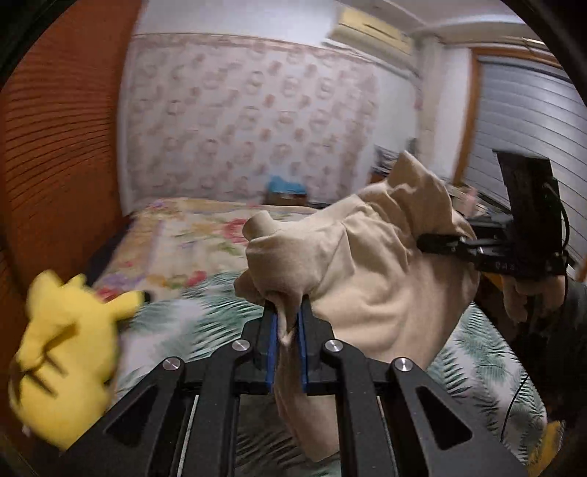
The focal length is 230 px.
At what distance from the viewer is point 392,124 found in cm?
185.7

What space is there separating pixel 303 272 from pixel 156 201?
1.306 m

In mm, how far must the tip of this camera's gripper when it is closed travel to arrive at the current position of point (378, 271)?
72

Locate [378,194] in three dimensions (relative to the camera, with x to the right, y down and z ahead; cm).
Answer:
(8.1, -4.8, 19.0)

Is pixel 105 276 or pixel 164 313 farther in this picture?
pixel 105 276

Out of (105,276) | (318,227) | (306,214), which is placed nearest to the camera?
(318,227)

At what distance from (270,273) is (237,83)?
1883 mm

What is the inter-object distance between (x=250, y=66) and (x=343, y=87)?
810mm

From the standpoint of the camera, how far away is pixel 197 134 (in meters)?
1.555

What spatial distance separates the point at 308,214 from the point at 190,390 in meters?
1.324

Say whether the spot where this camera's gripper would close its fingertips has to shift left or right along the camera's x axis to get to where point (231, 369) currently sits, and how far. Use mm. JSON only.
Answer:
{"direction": "left", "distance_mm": 18}

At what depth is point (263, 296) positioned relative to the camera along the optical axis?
11.7 centimetres

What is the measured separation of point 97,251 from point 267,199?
1.436 meters

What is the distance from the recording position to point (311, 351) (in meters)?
0.076

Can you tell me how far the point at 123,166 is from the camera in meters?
1.471

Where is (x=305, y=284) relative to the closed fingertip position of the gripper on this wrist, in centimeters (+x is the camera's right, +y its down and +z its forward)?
(0.8, -1.6, -1.8)

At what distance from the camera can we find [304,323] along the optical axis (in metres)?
0.092

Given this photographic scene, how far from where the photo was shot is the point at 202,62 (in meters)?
1.242

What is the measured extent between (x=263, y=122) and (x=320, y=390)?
1.916 metres

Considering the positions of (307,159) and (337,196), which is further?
(337,196)

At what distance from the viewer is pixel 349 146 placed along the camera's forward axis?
6.153 ft

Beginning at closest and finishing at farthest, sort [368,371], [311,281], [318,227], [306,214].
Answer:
[368,371], [311,281], [318,227], [306,214]

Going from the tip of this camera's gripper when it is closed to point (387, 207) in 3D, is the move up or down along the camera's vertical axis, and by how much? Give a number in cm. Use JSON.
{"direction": "up", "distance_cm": 7.0}

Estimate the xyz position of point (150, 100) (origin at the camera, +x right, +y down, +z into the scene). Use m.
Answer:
(-1.092, -1.163, 1.276)

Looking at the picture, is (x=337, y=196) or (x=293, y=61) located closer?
(x=293, y=61)

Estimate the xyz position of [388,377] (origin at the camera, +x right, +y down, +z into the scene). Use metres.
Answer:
(0.034, 0.044, 0.063)

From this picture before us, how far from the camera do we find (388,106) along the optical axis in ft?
5.735
